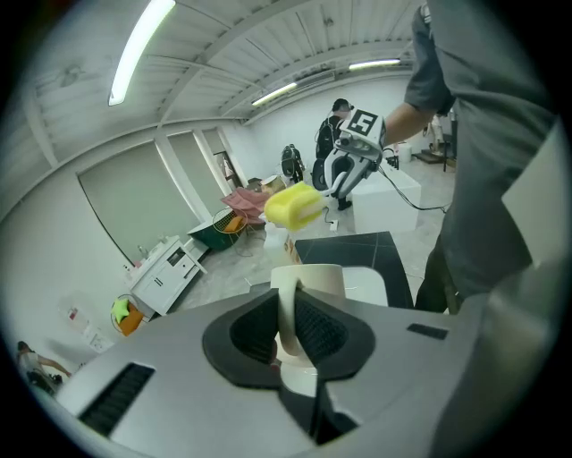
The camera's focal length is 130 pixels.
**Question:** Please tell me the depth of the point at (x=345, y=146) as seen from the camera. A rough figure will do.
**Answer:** 0.25 meters.

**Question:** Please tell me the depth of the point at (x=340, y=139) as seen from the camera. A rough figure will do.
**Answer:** 0.24 meters.

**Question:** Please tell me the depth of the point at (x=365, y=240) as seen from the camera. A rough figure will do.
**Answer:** 0.56 meters.

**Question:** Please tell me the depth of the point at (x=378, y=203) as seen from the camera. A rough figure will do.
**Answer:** 1.29 meters.

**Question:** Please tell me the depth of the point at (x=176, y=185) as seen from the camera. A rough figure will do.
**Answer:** 2.22 meters.

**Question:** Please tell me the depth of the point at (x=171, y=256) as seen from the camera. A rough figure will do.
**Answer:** 1.64 meters.

